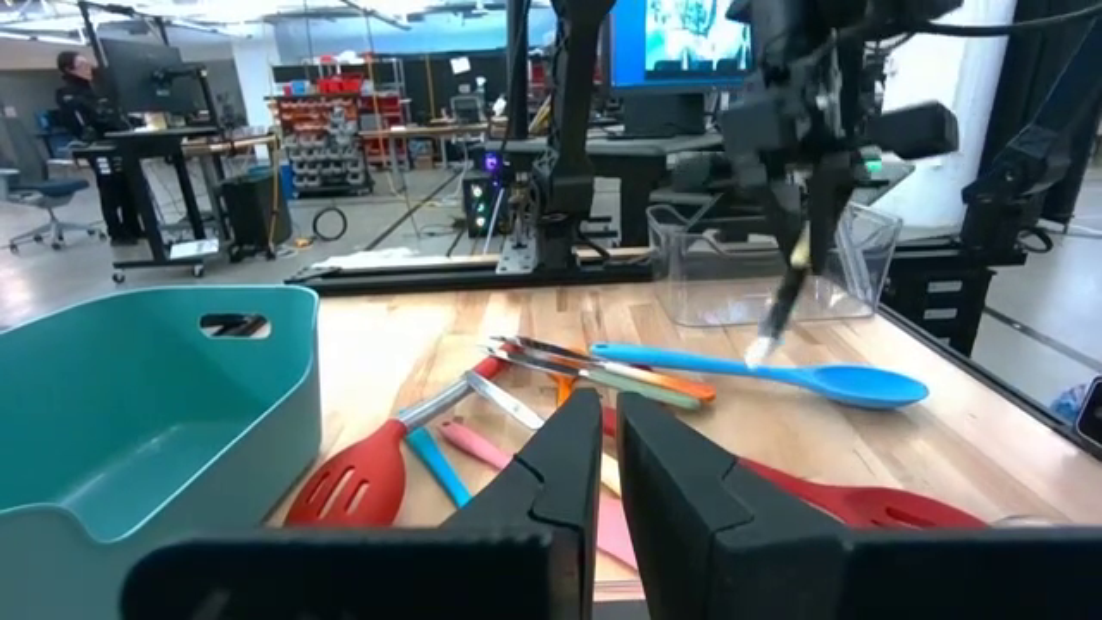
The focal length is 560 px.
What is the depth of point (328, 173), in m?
4.701
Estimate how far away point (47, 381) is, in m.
0.381
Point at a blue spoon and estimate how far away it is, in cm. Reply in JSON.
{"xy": [863, 386], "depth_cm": 47.2}
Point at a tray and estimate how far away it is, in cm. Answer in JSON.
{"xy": [162, 415], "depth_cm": 45.6}
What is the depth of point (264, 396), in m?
0.459
